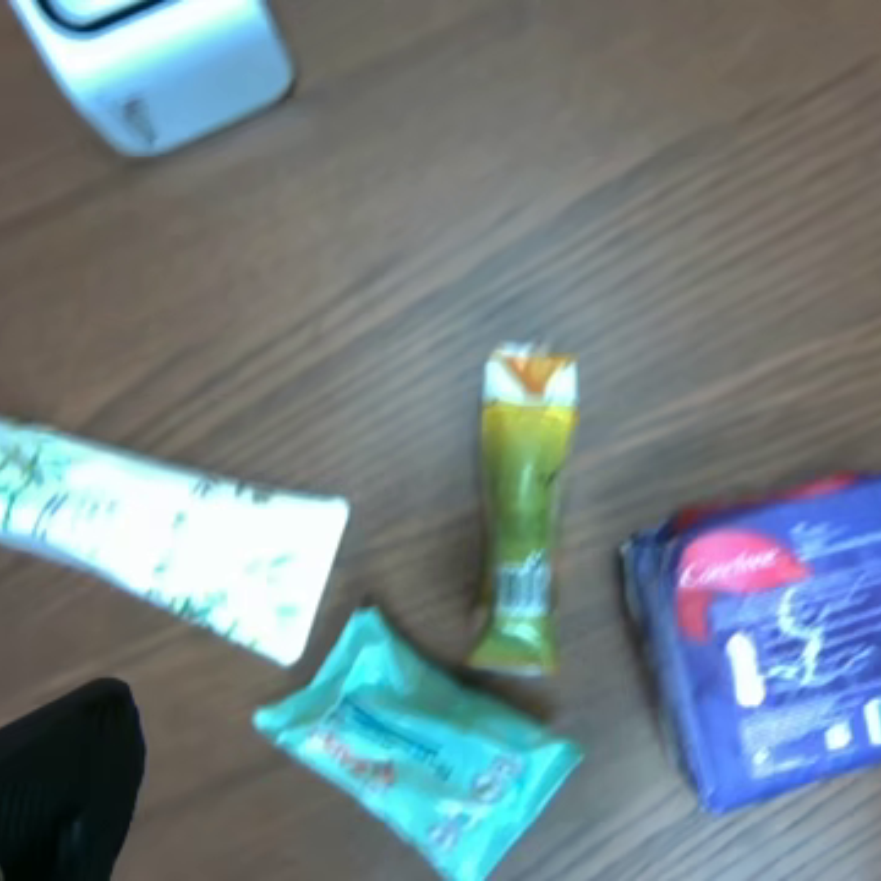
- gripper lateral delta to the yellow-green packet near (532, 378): 4 millimeters left
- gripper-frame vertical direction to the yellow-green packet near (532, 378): down
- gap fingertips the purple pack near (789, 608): 256 millimeters
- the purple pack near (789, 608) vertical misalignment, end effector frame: 133 millimeters down
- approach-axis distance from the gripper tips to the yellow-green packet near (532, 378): 235 millimeters
